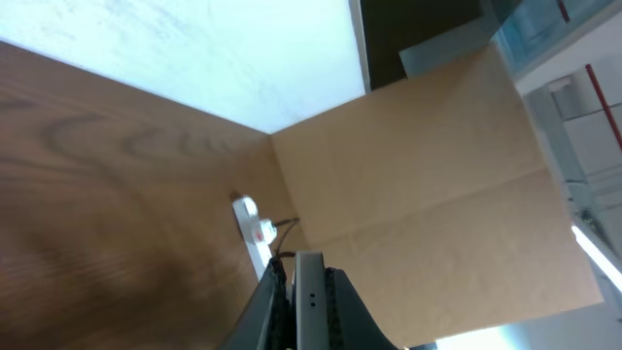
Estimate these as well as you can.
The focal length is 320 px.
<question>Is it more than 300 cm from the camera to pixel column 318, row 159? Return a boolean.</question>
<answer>False</answer>
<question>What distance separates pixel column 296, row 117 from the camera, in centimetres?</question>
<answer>102.8 cm</answer>
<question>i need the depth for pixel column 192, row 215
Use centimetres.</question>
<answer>52.8 cm</answer>
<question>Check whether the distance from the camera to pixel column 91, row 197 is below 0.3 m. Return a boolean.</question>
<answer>False</answer>
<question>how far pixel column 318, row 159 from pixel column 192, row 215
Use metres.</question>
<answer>0.614 m</answer>
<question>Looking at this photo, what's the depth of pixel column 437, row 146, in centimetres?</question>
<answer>98.9 cm</answer>
